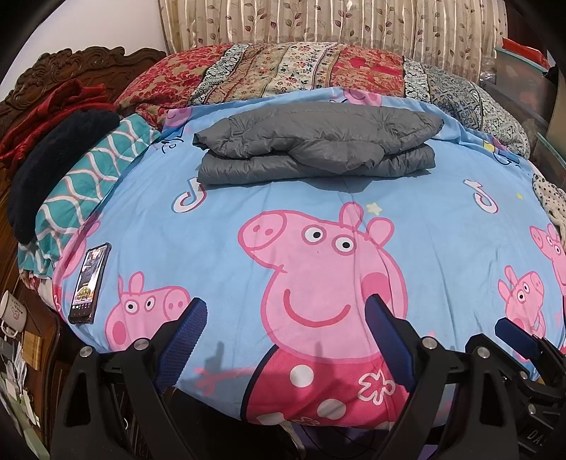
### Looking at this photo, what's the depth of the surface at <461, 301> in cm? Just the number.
20.6

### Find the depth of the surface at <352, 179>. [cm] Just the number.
36.4

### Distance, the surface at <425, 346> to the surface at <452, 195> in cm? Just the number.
40.3

